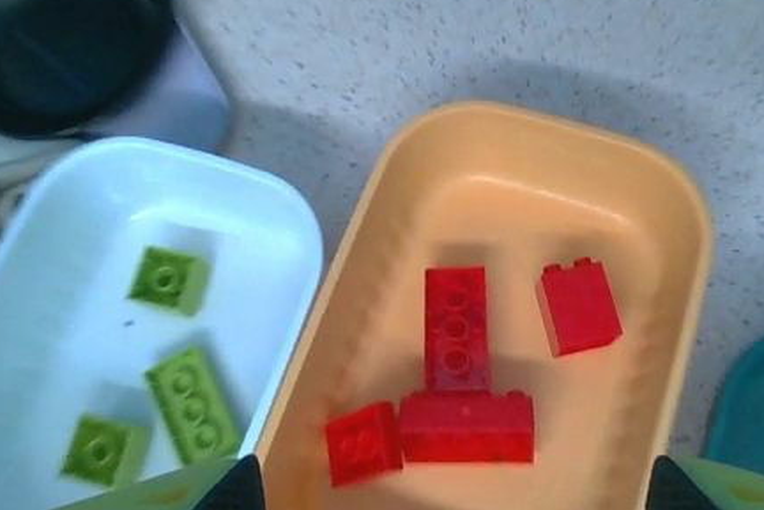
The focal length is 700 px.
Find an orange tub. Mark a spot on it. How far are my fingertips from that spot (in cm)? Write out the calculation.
Where the fingertips would meet: pixel (455, 493), depth ~ 9.3 cm
Orange tub: pixel (391, 264), depth ~ 37.5 cm
Ahead = object depth - fingertip depth = 37.5 - 9.3 = 28.2 cm
Right of the fingertips ~ -3.0 cm
Down from the fingertips ~ -1.9 cm
Straight-line distance = sqrt(ahead**2 + right**2 + down**2) = sqrt(28.2**2 + (-3.0)**2 + (-1.9)**2) = 28.4 cm
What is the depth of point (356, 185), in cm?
41.2
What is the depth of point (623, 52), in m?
0.43
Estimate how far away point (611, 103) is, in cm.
41.6
